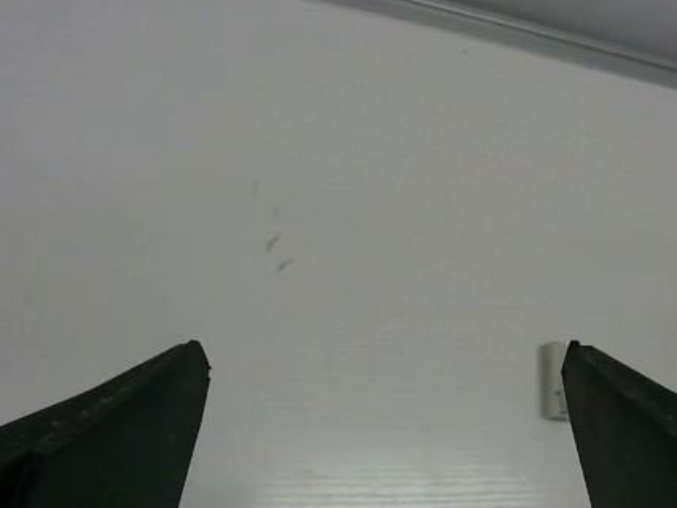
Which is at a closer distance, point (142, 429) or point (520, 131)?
point (142, 429)

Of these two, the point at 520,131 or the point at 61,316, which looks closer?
the point at 61,316

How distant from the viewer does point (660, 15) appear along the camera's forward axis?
23.41 inches

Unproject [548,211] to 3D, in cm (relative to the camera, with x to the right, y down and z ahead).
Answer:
(17.0, -3.5, 49.0)

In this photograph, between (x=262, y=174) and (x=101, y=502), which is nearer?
(x=101, y=502)

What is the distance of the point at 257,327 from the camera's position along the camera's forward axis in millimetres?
384

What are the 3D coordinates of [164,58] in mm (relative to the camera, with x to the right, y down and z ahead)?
(-117, -133, 446)

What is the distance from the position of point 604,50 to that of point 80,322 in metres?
0.539

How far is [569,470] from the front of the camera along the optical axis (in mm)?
400

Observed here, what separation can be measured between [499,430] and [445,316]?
0.085 meters

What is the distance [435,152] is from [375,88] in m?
0.068

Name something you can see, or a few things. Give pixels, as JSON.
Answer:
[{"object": "beige block", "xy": [551, 381]}]

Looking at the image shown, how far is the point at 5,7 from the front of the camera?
427 mm

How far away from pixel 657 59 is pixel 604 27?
0.074 meters

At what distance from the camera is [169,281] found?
1.250 feet

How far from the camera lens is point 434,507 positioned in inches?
14.41

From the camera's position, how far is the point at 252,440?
1.165 ft

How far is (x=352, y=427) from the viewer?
373 mm
